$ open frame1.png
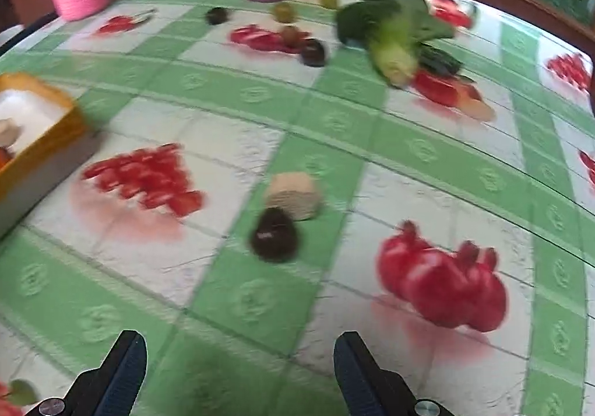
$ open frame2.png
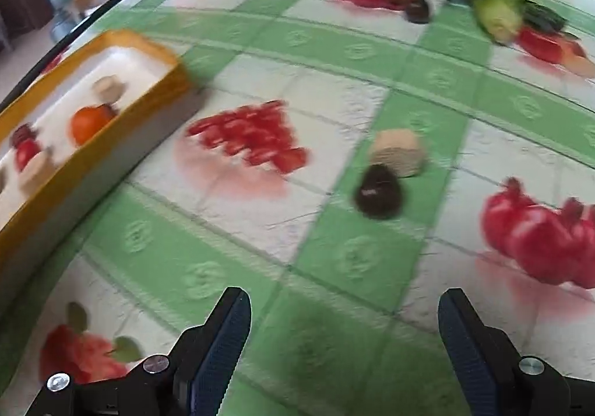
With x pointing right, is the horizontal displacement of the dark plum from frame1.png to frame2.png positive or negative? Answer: positive
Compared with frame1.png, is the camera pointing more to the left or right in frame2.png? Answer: left
